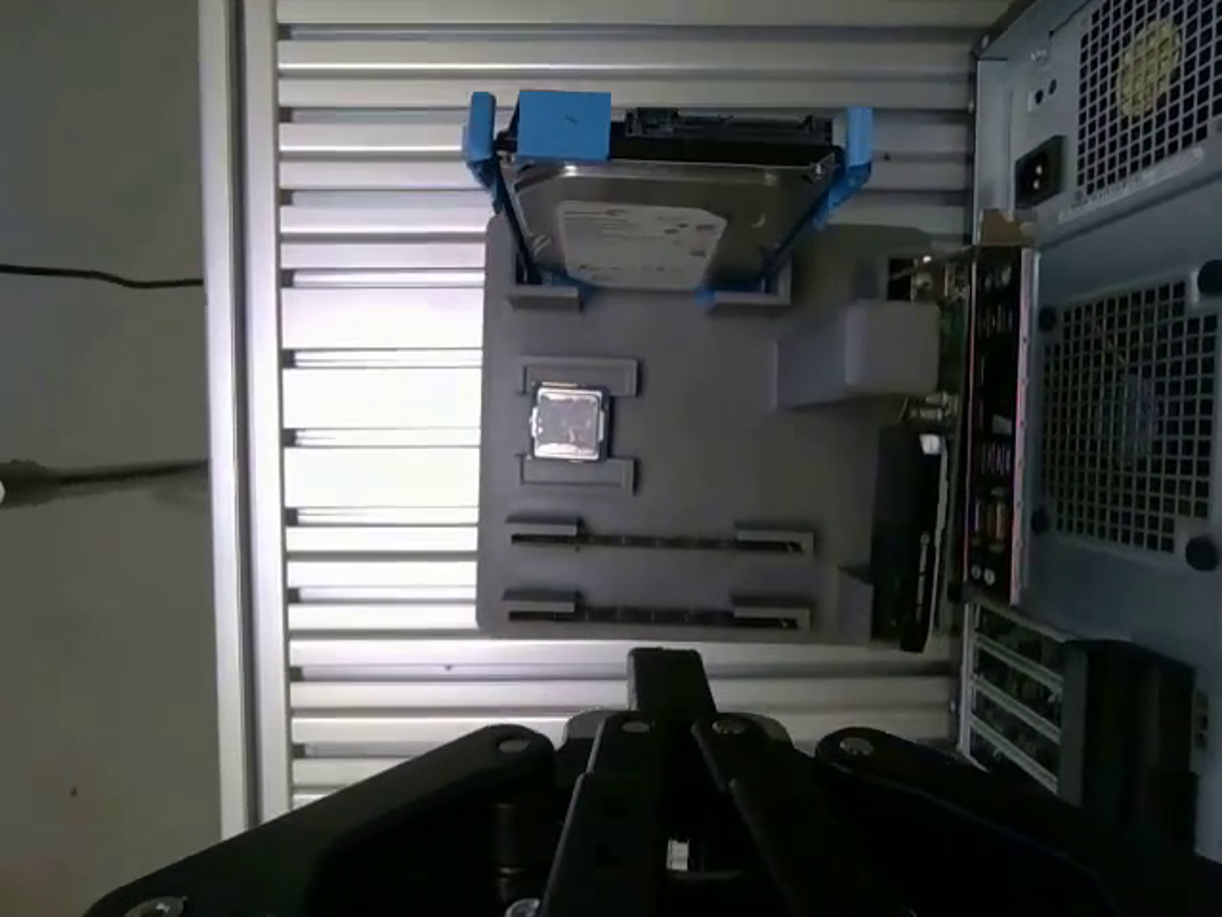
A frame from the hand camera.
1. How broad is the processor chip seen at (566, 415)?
It measures about 3.5 cm.
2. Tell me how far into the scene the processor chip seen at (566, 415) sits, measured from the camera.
Maybe 35.5 cm.
